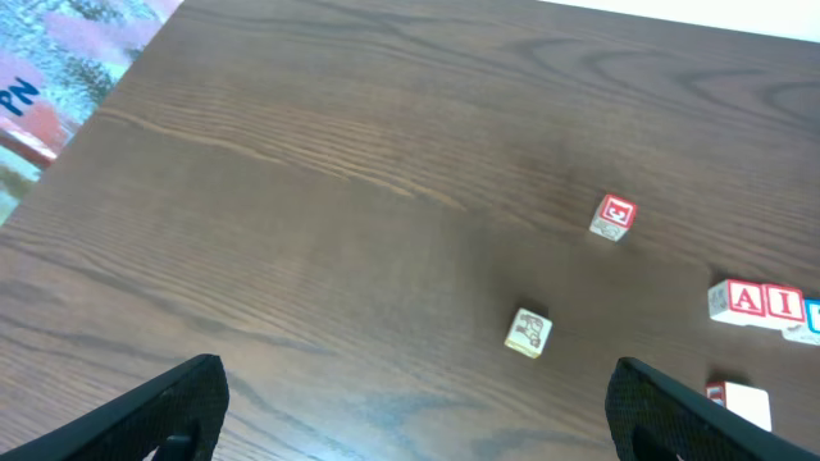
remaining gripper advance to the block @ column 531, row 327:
21.7 cm
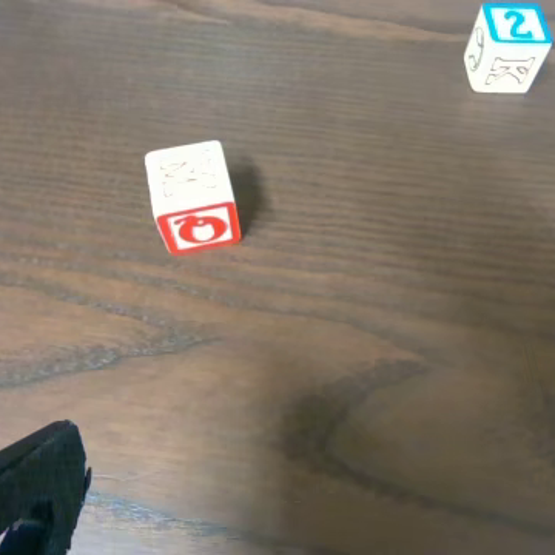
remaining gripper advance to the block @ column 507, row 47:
18.4 cm
